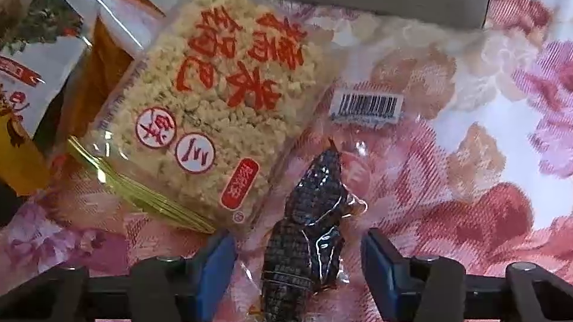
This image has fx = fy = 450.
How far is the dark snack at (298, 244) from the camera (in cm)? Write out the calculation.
Real size ≈ 3.0 cm
Edges: (271, 234), (340, 260)
Apparent size = sqrt((340 - 271)^2 + (260 - 234)^2) = 74 px
Depth = focal length * real size / apparent size = 450 * 3.0 / 74 = 18.2 cm
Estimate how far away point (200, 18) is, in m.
0.180
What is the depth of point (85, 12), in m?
0.236
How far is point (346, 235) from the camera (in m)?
0.176
